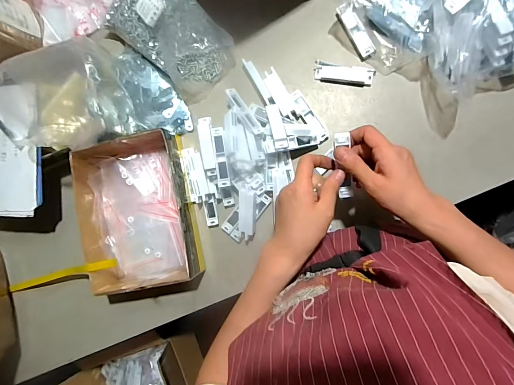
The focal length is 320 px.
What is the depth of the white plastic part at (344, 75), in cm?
53.5
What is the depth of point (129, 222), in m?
0.522
